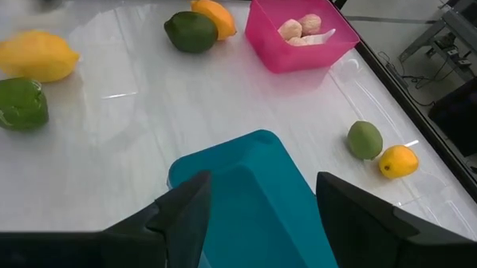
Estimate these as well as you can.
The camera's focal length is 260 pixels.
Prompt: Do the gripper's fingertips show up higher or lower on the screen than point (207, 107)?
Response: lower

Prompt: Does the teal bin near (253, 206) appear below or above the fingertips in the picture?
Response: below

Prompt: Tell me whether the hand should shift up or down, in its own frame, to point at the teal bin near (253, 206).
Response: down

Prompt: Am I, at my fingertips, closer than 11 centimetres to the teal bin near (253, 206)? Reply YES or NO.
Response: NO

